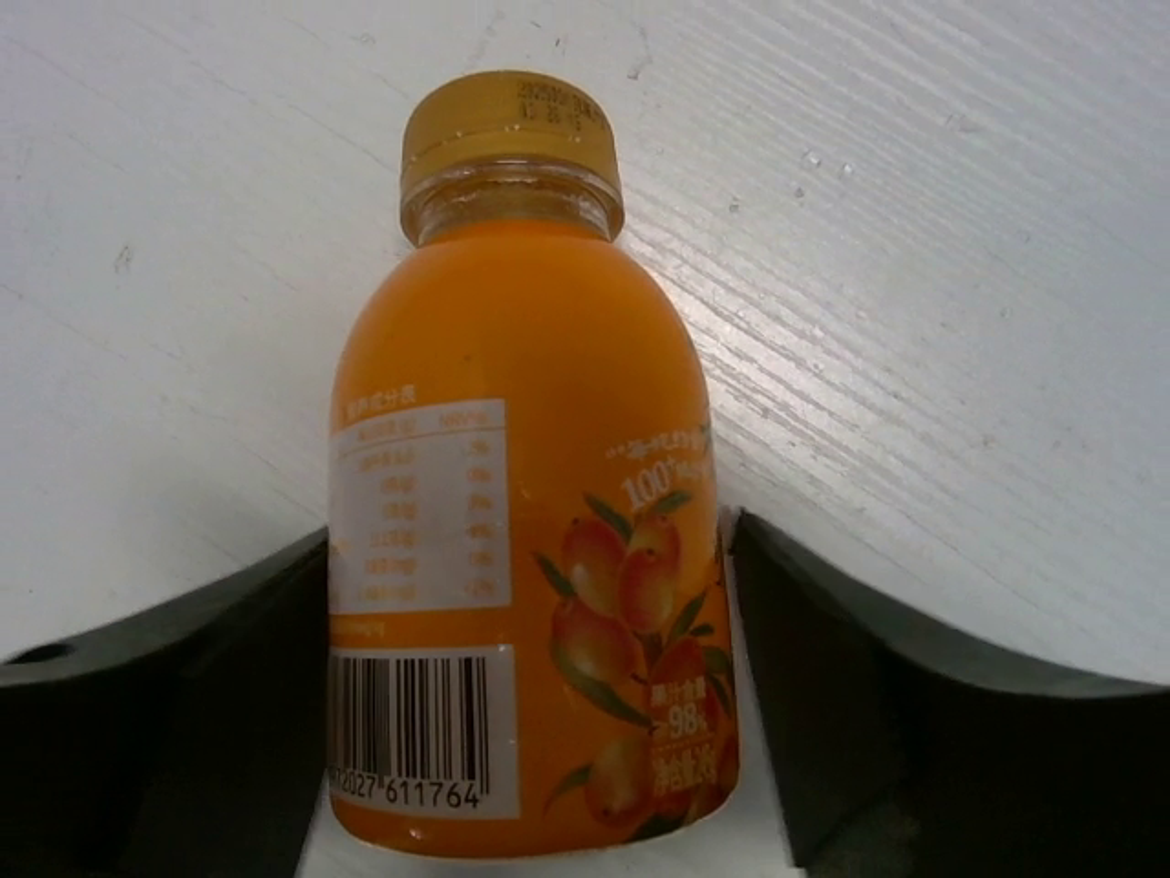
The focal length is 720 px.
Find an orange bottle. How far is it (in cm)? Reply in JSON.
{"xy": [534, 695], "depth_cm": 8.6}
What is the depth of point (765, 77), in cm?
15.0
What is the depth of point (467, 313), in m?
0.098
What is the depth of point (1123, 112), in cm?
14.7
